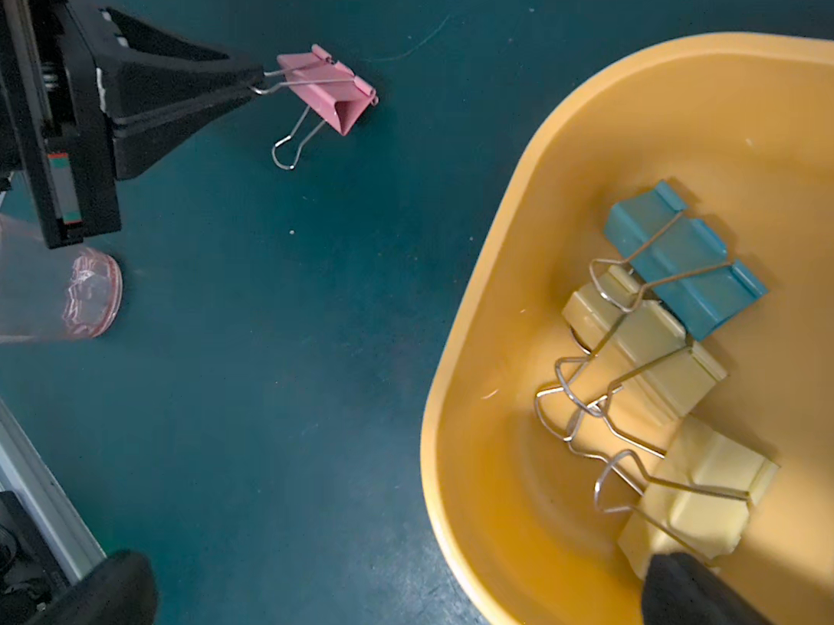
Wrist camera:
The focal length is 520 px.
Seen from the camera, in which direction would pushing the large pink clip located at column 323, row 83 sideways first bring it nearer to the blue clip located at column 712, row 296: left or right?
Right.
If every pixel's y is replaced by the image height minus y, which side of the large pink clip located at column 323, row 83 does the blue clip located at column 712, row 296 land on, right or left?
Right.
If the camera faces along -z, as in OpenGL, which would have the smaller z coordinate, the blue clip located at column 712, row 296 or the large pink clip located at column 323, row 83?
The large pink clip.
